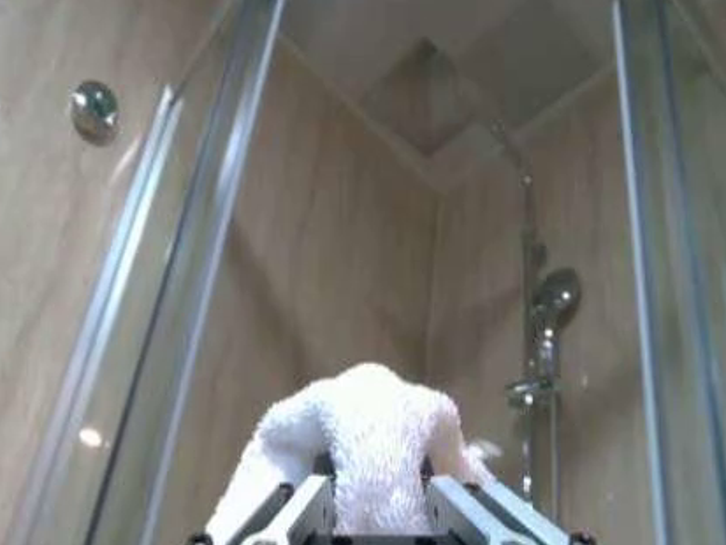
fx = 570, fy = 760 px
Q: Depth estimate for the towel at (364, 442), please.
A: The towel at (364, 442) lies at roughly 0.20 metres from the camera.
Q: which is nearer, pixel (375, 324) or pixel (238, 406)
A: Checking pixel (375, 324) against pixel (238, 406), the one with less depth is pixel (238, 406).
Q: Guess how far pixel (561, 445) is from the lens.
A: In camera coordinates, pixel (561, 445) has a depth of 1.22 metres.
